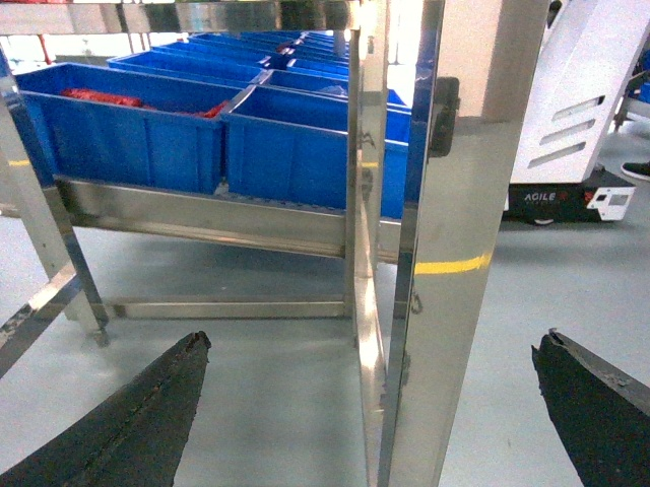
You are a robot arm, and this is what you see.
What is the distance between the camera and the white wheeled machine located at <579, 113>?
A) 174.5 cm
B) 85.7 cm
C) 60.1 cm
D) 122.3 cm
D
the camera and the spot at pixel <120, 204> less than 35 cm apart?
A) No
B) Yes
A
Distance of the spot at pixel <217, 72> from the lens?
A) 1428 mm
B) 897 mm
A
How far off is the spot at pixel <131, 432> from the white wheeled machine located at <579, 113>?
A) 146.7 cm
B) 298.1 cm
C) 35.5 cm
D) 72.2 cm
A
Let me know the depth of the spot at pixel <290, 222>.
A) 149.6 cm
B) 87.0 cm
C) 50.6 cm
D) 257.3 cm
B
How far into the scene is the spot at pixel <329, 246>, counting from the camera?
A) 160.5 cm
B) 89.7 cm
B
